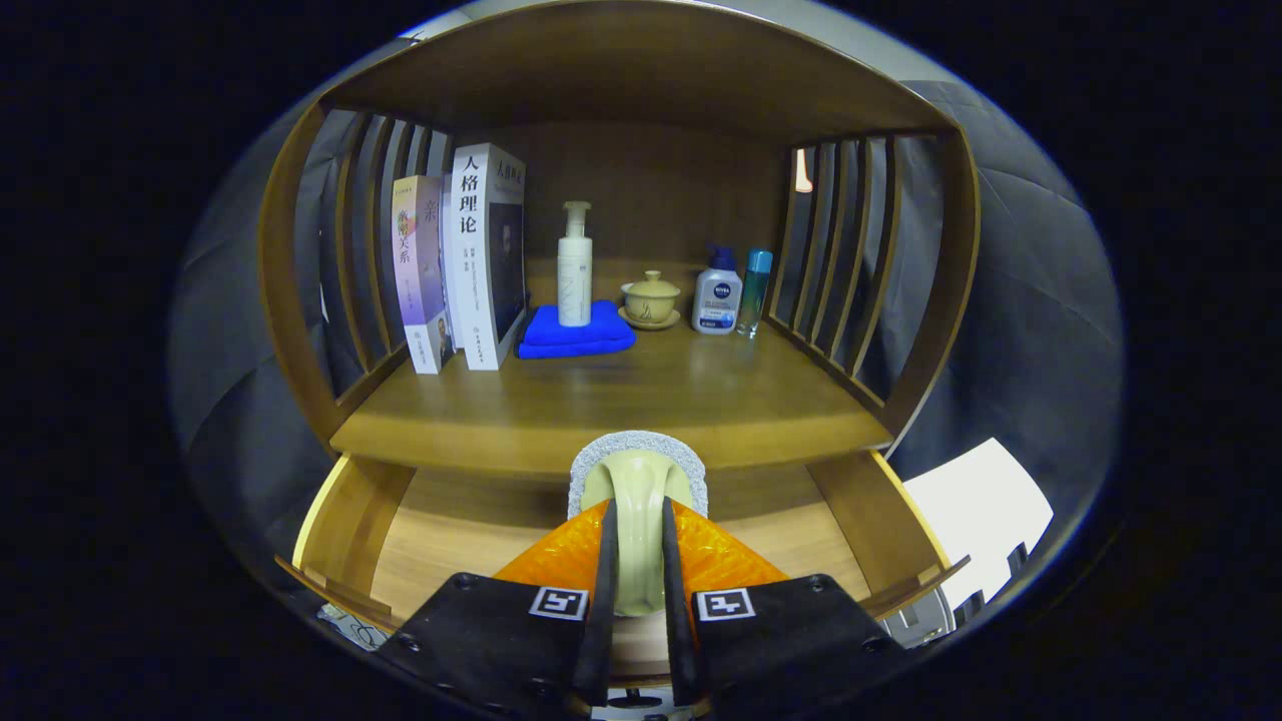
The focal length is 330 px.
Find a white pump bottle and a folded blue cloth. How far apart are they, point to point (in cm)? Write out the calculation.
White pump bottle: pixel (574, 265), depth ≈ 36.8 cm
Folded blue cloth: pixel (577, 335), depth ≈ 36.6 cm
Gap in the image plane ≈ 10.0 cm
Depth gap = 36.8 − 36.6 = 0.2 cm
Total distance = √(gap in the image plane² + depth gap²) = √(10.0² + 0.2²) = 10.0 cm
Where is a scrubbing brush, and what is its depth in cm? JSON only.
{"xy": [638, 481], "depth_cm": 14.6}
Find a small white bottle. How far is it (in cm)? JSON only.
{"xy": [717, 293], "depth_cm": 42.0}
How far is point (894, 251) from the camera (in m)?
0.24
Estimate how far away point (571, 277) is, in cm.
37.6
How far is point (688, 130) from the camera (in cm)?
35.7
